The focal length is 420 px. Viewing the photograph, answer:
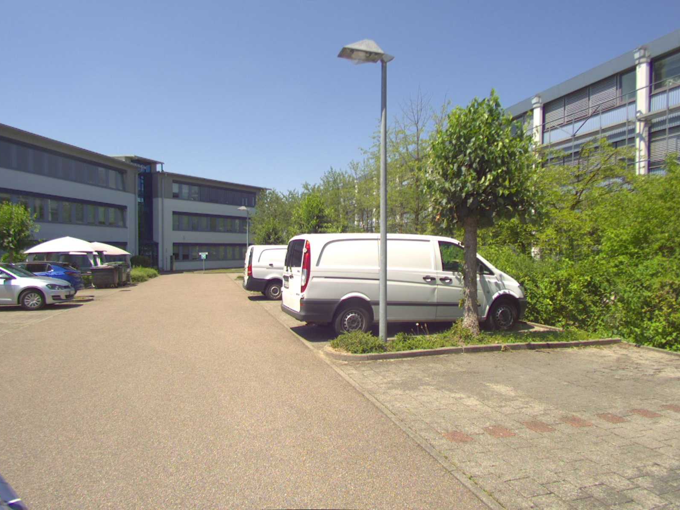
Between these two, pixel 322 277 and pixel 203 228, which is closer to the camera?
pixel 322 277

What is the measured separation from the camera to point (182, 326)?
924 cm

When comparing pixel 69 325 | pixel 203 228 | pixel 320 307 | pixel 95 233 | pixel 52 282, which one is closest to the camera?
pixel 320 307

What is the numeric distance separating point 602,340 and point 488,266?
219cm

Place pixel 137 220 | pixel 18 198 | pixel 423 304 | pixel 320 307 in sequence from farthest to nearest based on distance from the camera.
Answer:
pixel 137 220 → pixel 18 198 → pixel 423 304 → pixel 320 307

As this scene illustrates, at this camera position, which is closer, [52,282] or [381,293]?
[381,293]

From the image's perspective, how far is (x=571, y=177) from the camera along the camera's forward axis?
517 inches

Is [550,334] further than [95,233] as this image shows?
No

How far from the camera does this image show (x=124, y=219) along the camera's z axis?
37.7m

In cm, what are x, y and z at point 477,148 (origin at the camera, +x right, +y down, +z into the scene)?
(201, -153, 638)

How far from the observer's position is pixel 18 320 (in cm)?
1038

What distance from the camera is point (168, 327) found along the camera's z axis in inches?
360

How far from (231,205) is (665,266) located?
46.6 meters

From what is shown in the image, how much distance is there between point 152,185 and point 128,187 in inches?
178

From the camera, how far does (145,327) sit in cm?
898

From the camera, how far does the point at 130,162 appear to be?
39501 millimetres

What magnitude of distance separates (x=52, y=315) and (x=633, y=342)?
13.3 m

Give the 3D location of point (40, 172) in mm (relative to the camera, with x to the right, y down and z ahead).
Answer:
(-21117, -5625, 28589)

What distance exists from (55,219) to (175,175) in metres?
14.2

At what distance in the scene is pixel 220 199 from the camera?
48501mm

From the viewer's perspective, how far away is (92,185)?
34088 mm

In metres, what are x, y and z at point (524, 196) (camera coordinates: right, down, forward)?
(2.91, -0.90, 6.90)

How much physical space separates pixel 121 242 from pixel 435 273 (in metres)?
36.0
